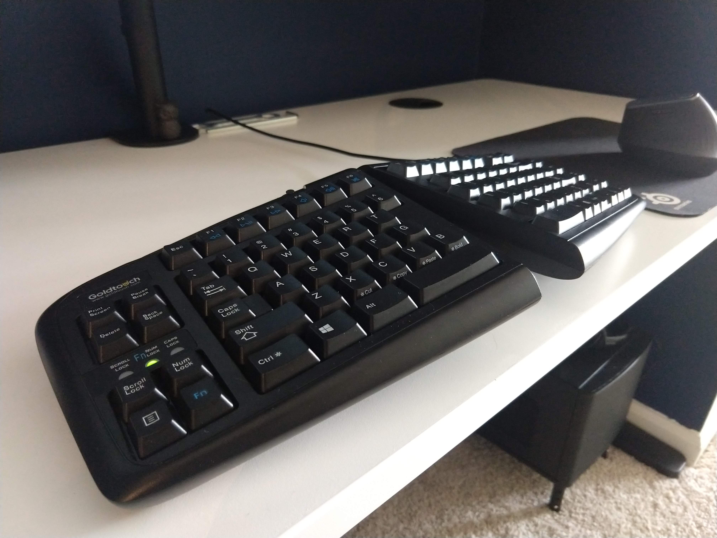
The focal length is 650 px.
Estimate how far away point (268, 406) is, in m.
0.232
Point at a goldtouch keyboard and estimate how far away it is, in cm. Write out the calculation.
Pixel: (265, 327)
Edge pixels: (61, 402), (484, 244)
Span in pixels = √((484 - 61)² + (402 - 244)²) = 452 px
Real span ≈ 18.2 cm
Depth = focal length · real span / span in pixels = 650 · 18.2 / 452 = 26.2 cm
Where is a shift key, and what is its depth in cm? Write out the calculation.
Pixel: (264, 331)
Edge pixels: (226, 350), (303, 312)
Span in pixels = √((303 - 226)² + (350 - 312)²) = 86 px
Real span ≈ 3.3 cm
Depth = focal length · real span / span in pixels = 650 · 3.3 / 86 = 24.9 cm
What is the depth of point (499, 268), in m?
0.295
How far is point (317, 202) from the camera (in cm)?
34.5
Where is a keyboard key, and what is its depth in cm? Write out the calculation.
Pixel: (447, 273)
Edge pixels: (406, 291), (493, 253)
Span in pixels = √((493 - 406)² + (291 - 253)²) = 95 px
Real span ≈ 4.2 cm
Depth = focal length · real span / span in pixels = 650 · 4.2 / 95 = 28.7 cm
